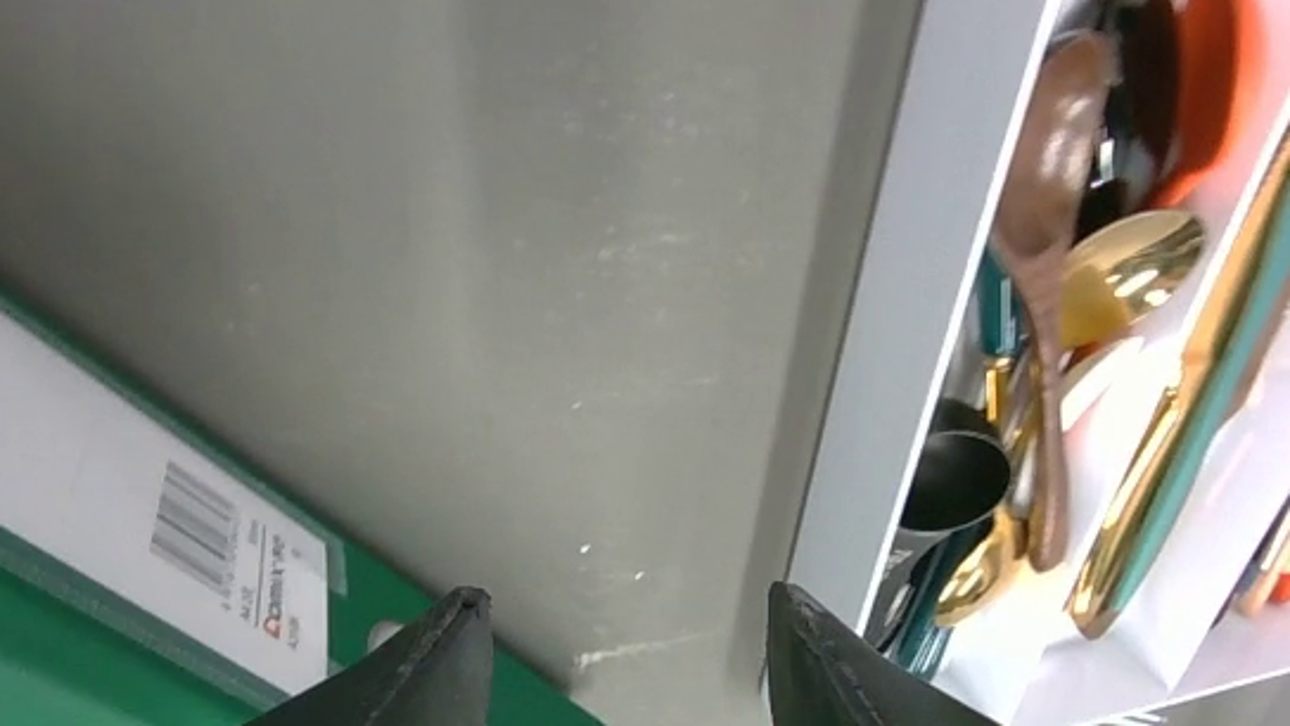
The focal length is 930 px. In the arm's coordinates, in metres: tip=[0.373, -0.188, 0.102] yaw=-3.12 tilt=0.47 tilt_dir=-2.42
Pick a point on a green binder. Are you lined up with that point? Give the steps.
Green binder: at (46, 646)
Spot straight below the gripper: (497, 389)
Gap right in the image ≈ -0.082 m
Gap up in the image ≈ 0.011 m, after correcting for the viewing angle (in raw pixels, the point is below the landing spot)
Image right, in the arm's axes = (cos(yaw), sin(yaw)) = (cos(-3.12), sin(-3.12)) = (-1.000, -0.022)
Image up, in the arm's axes = (-sin(yaw), cos(yaw)) = (0.022, -1.000)
Move = gap right × image right + gap up × image up = -0.082 × (-1.000, -0.022) + 0.011 × (0.022, -1.000) = (0.082, -0.009) m
New position = tip + move = (0.373, -0.188) + (0.082, -0.009) = (0.455, -0.197) m
Length of the move = √(0.082² + (-0.009)²) = 0.082 m
Lined up (within 0.02 m)? 0.082 ≥ 0.02, so no
